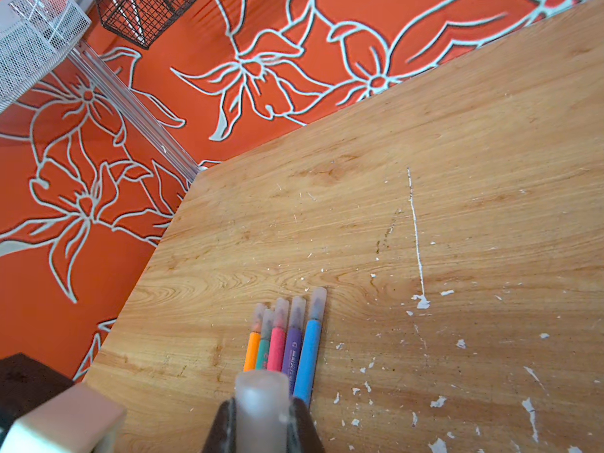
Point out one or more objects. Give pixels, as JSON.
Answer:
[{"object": "clear cap", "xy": [261, 433]}]

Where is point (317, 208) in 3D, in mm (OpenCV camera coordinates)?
(18, -23, 466)

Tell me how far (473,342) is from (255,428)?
0.767 feet

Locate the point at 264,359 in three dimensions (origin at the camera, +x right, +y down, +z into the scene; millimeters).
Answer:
(-41, 129, 341)

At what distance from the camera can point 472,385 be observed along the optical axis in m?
0.247

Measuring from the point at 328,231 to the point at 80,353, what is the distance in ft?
1.729

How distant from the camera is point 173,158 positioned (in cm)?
81.0

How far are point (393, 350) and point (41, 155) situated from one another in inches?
26.84

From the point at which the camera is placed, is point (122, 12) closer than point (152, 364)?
No

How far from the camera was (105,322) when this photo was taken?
2.053 feet

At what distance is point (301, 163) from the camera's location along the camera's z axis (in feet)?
1.860

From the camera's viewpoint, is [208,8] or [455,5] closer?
[455,5]

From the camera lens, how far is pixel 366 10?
51.0cm

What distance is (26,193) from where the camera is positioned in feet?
1.795

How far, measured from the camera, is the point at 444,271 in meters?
0.310

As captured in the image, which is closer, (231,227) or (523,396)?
(523,396)

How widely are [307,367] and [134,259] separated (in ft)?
1.791

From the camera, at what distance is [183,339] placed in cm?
45.2
